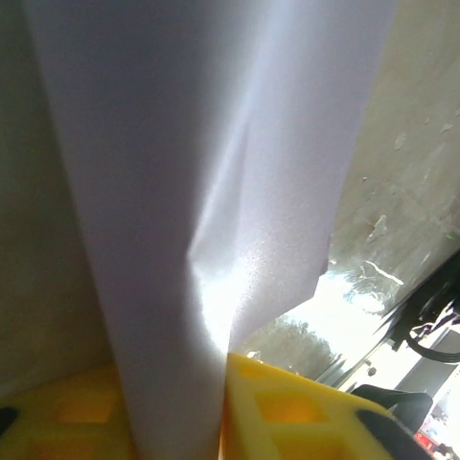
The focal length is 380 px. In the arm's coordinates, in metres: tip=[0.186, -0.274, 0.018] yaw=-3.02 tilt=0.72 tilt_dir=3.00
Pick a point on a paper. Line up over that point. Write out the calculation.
Paper: pixel (208, 115)
Going straight down, the gripper lands at: (169, 354)
Error right in the picture ≈ 0.006 m
Error up in the picture ≈ 0.063 m
Picture right, in the arm's axes = (cos(yaw), sin(yaw)) = (cos(-3.02), sin(-3.02)) = (-0.993, -0.121)
Picture up, in the arm's axes = (-sin(yaw), cos(yaw)) = (0.121, -0.993)
Move = error right × picture right + error up × picture up = 0.006 × (-0.993, -0.121) + 0.063 × (0.121, -0.993) = (0.002, -0.063) m
New position = tip + move = (0.186, -0.274) + (0.002, -0.063) = (0.188, -0.337) m
Distance to move = √(0.002² + (-0.063)²) = 0.063 m
Lined up already (within 0.02 m)? 0.063 ≥ 0.02, so no
